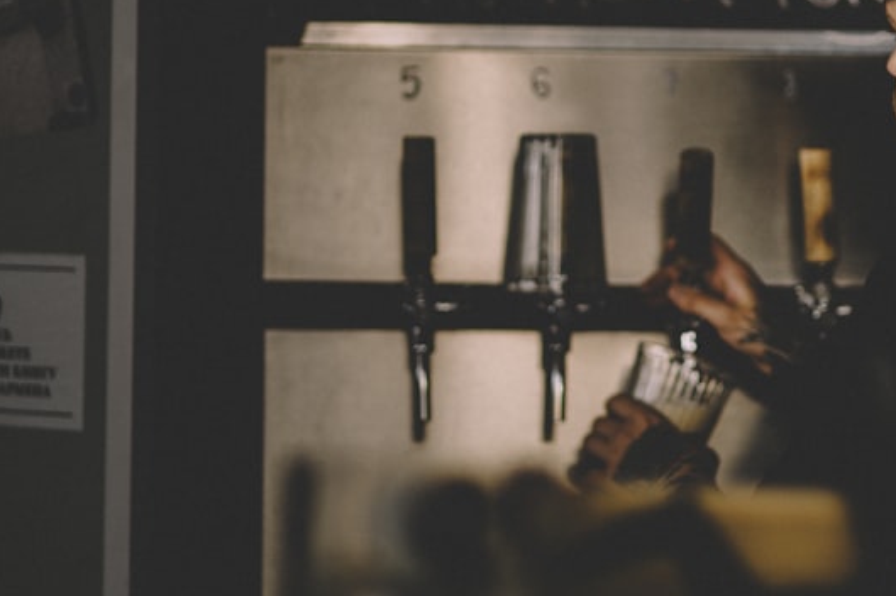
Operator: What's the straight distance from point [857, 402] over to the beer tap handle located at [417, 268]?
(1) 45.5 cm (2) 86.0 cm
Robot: (2) 86.0 cm
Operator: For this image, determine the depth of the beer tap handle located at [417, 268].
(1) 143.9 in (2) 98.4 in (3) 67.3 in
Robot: (2) 98.4 in
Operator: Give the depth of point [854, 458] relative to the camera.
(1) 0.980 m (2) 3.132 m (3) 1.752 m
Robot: (3) 1.752 m
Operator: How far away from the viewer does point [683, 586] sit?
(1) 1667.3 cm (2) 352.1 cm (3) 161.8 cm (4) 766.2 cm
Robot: (3) 161.8 cm
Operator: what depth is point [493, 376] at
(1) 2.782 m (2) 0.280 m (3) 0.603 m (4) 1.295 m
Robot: (1) 2.782 m
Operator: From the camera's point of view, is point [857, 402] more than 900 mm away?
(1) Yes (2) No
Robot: (1) Yes
